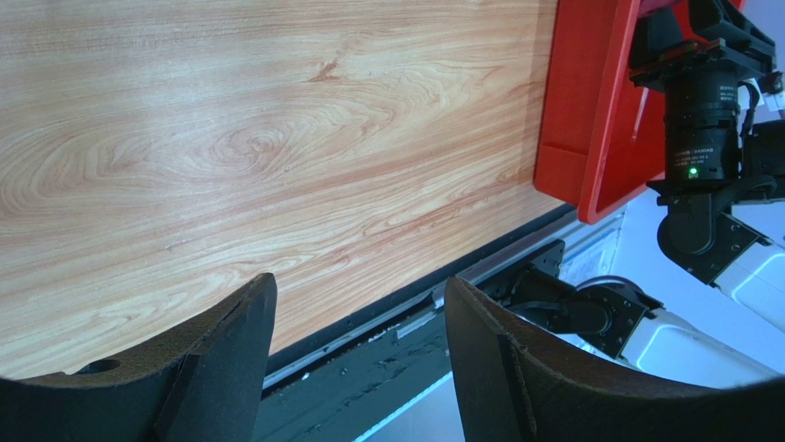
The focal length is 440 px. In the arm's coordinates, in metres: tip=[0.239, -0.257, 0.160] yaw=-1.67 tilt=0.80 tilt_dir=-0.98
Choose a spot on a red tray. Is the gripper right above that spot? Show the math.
Red tray: at (587, 105)
Where the gripper would land: (202, 183)
Error right in the image: about 0.349 m
Error up in the image: about 0.027 m
Image right, in the arm's axes = (cos(yaw), sin(yaw)) = (cos(-1.67), sin(-1.67)) = (-0.099, -0.995)
Image up, in the arm's axes = (-sin(yaw), cos(yaw)) = (0.995, -0.099)
Move = error right * image right + error up * image up = 0.349 * (-0.099, -0.995) + 0.027 * (0.995, -0.099) = (-0.008, -0.350) m
Target = tip + move = (0.239, -0.257) + (-0.008, -0.350) = (0.231, -0.607) m
Distance to move = sqrt((-0.008)^2 + (-0.350)^2) = 0.350 m
Lined up (within 0.02 m)? 0.350 >= 0.02, so no
